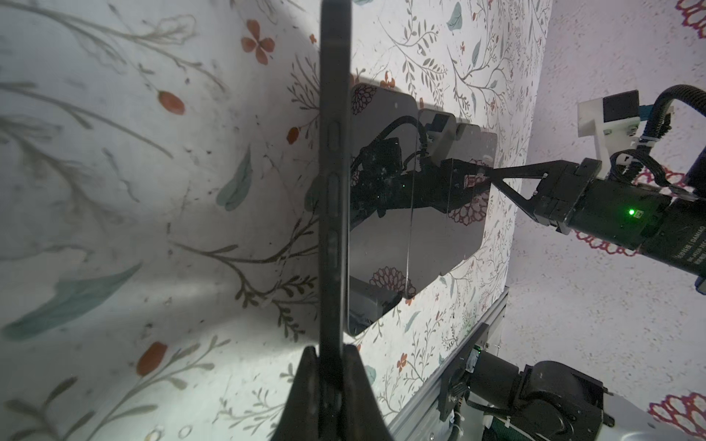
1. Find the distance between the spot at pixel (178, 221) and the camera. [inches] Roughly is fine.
4 in
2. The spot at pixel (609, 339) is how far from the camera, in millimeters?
507 mm
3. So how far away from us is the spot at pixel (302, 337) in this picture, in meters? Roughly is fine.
0.14 m
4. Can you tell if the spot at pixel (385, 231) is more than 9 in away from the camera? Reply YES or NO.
NO
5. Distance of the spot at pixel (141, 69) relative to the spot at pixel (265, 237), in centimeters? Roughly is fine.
7 cm
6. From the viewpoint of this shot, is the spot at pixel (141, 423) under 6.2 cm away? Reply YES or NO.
NO
